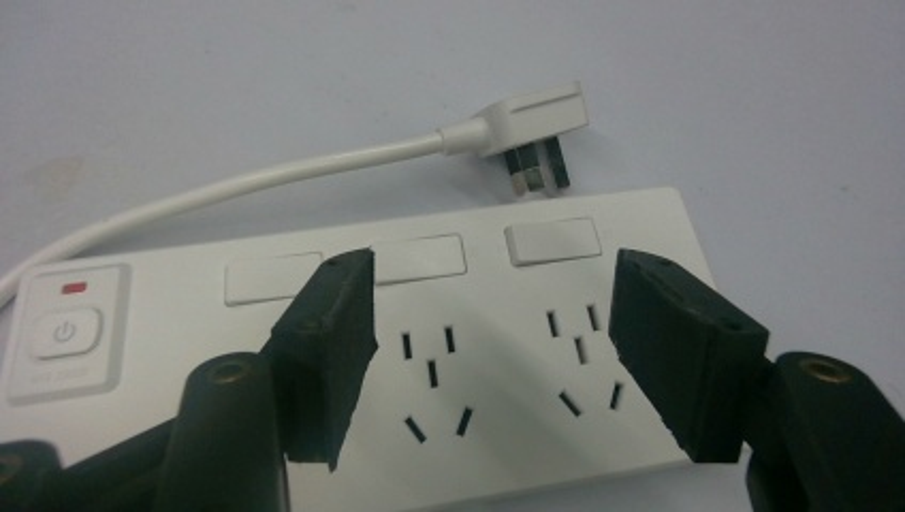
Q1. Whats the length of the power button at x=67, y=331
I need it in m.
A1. Around 0.019 m, longest side.

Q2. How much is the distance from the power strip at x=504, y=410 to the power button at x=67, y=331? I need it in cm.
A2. approx 12.7 cm

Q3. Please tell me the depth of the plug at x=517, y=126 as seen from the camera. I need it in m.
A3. 0.155 m.

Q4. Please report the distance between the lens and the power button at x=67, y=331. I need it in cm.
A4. I'd estimate 13.2 cm.

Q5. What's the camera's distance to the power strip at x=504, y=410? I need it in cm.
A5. About 13.0 cm.

